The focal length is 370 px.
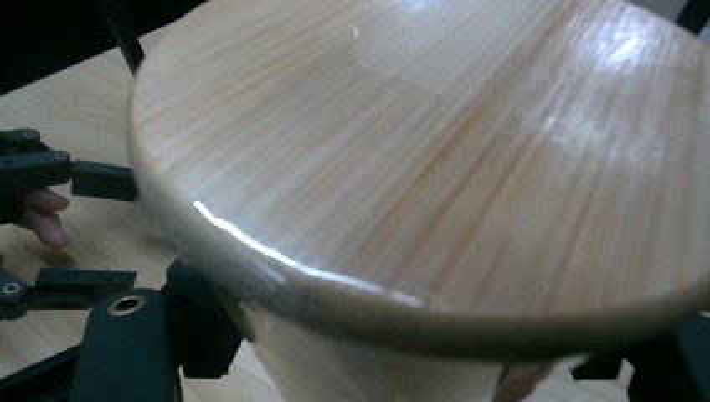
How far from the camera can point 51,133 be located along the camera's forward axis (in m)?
0.355

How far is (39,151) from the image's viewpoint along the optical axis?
18.6 centimetres

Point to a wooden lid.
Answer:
(436, 159)
